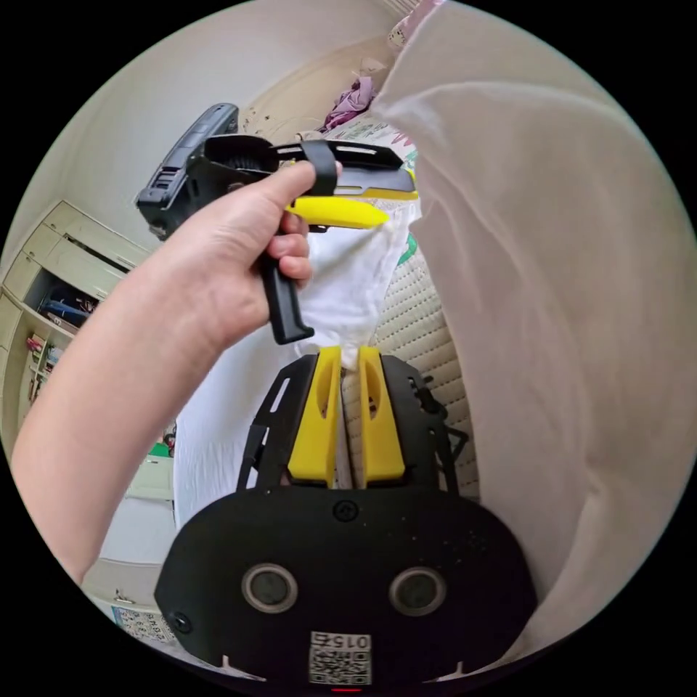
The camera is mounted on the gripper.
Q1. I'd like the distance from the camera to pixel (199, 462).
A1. 32 centimetres.

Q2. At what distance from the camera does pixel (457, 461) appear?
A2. 13 centimetres.

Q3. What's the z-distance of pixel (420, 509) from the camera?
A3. 4 centimetres.

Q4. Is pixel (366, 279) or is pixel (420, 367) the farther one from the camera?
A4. Pixel (366, 279).

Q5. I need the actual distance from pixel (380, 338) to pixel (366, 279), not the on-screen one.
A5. 9 centimetres.

